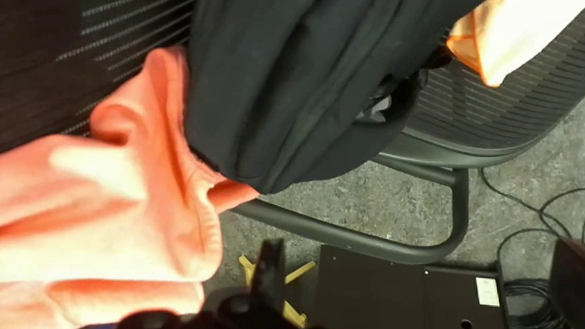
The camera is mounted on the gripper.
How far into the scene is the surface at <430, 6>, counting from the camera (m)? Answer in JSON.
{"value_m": 0.231}
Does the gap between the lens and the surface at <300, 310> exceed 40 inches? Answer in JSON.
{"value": true}
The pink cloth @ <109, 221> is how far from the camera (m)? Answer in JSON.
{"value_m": 0.251}
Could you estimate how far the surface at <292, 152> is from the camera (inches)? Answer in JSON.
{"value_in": 11.8}
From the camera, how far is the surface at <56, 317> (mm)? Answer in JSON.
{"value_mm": 306}
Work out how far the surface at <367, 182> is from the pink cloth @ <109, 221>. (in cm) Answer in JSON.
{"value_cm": 123.9}
